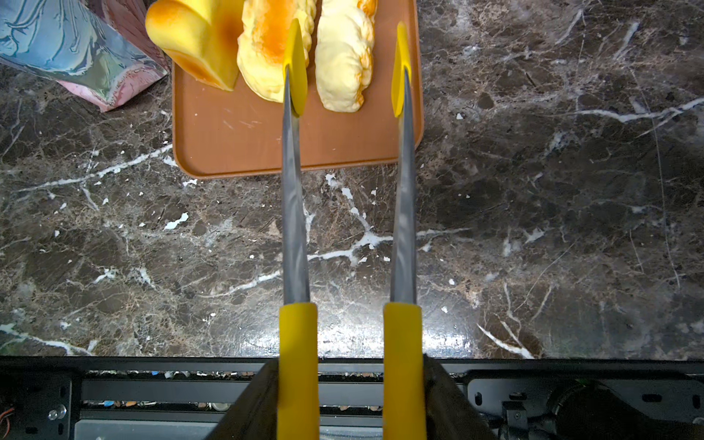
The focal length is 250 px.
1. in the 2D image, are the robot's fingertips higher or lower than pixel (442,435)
higher
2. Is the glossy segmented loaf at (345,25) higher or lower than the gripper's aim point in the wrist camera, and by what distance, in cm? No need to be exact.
14 cm up
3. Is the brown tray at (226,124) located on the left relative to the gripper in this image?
yes
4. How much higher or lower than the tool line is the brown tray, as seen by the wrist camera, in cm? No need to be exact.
6 cm up
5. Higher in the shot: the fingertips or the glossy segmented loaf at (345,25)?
the glossy segmented loaf at (345,25)
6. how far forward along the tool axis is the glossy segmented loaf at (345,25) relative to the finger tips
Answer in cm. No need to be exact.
20 cm
